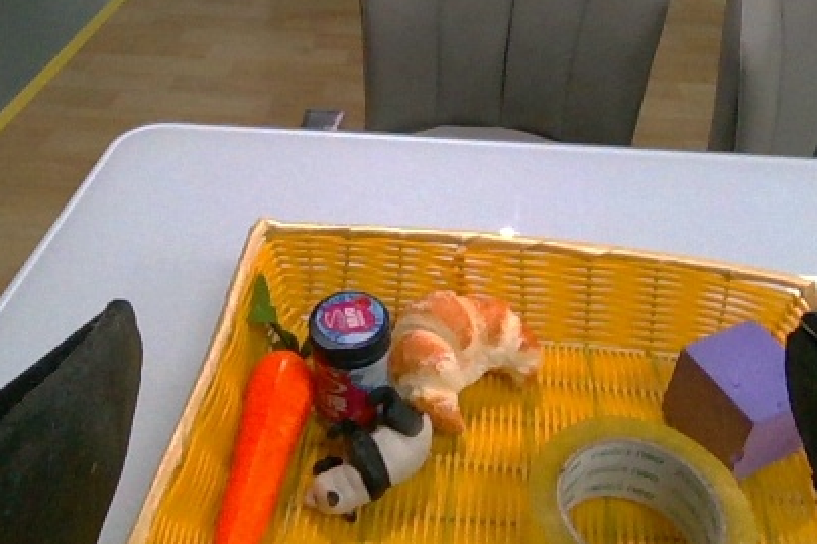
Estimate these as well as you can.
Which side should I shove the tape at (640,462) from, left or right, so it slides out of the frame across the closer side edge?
Left.
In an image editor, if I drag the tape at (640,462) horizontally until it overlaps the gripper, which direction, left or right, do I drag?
Left.
